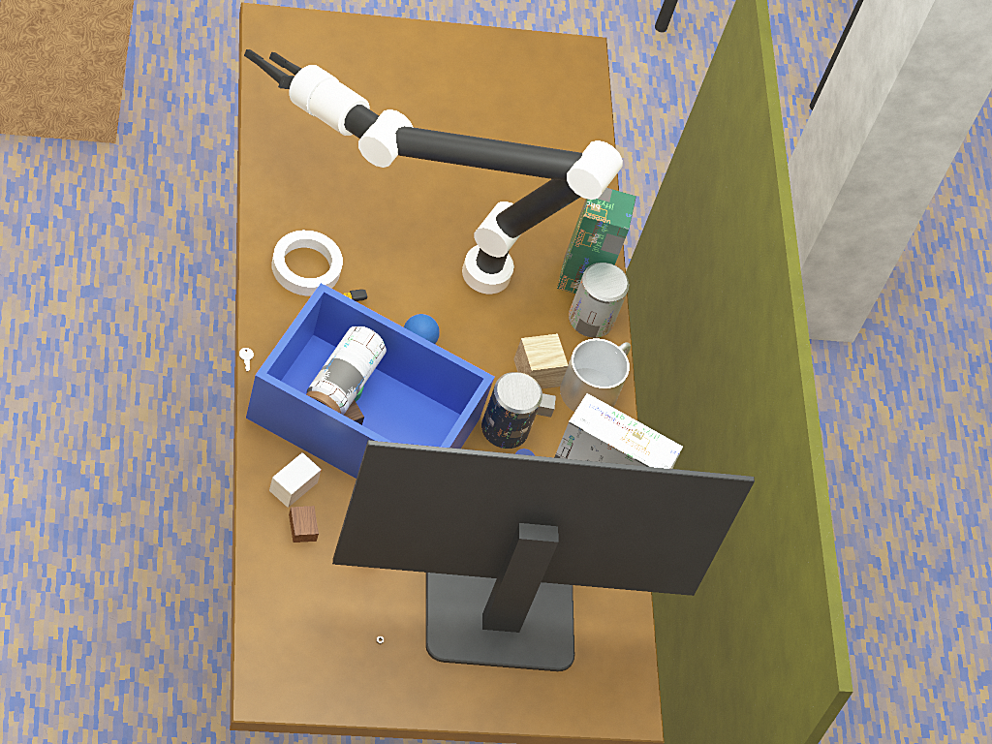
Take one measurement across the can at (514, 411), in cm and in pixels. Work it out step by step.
Physical size ≈ 7.3 cm
Edges: (488, 402), (534, 418)
Size in pixels = √((534 − 488)² + (418 − 402)²) = 49 px
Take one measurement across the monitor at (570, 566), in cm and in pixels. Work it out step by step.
Physical size ≈ 52.7 cm
Edges: (338, 544), (702, 579)
Size in pixels = √((702 − 338)² + (579 − 544)²) = 366 px
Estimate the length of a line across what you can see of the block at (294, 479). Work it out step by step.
Physical size ≈ 7.4 cm
Edges: (275, 496), (314, 463)
Size in pixels = √((314 − 275)² + (496 − 463)²) = 51 px
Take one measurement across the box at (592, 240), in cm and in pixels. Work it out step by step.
Physical size ≈ 7.7 cm
Edges: (572, 233), (619, 250)
Size in pixels = √((619 − 572)² + (250 − 233)²) = 50 px
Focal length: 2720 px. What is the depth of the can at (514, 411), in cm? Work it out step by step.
Depth = focal length × physical size ÷ size in pixels = 2720 × 7.3 ÷ 49 = 405.2 cm
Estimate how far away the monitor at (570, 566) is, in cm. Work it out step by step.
Depth = focal length × physical size ÷ size in pixels = 2720 × 52.7 ÷ 366 = 391.7 cm
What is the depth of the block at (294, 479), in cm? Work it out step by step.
Depth = focal length × physical size ÷ size in pixels = 2720 × 7.4 ÷ 51 = 394.7 cm
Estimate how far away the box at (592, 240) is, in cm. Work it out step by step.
Depth = focal length × physical size ÷ size in pixels = 2720 × 7.7 ÷ 50 = 418.9 cm
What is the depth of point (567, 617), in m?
4.006
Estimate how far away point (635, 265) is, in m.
5.190
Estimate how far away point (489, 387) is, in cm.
408.7
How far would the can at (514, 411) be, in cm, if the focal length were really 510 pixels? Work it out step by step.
Depth = focal length × physical size ÷ size in pixels = 510 × 7.3 ÷ 49 = 76.0 cm
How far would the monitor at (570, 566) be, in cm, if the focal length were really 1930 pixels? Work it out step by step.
Depth = focal length × physical size ÷ size in pixels = 1930 × 52.7 ÷ 366 = 277.9 cm
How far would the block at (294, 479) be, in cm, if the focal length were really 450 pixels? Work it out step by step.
Depth = focal length × physical size ÷ size in pixels = 450 × 7.4 ÷ 51 = 65.3 cm
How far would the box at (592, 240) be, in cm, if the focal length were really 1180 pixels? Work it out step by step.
Depth = focal length × physical size ÷ size in pixels = 1180 × 7.7 ÷ 50 = 181.7 cm
